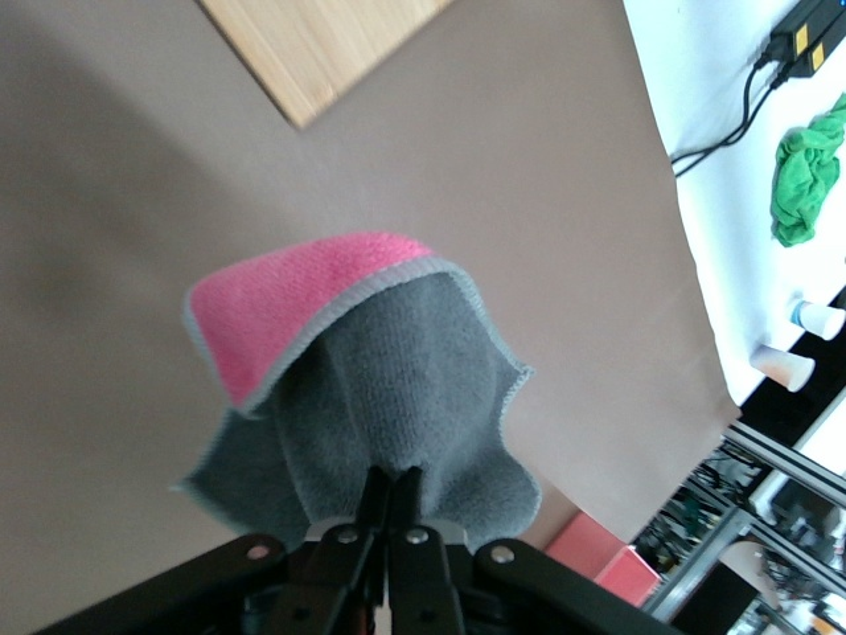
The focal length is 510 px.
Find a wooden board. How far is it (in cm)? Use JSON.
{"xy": [307, 49], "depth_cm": 38.2}
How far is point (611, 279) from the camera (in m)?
0.693
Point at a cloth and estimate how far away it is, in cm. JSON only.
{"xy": [357, 353], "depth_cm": 14.7}
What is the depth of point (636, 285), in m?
0.727
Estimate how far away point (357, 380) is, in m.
0.148
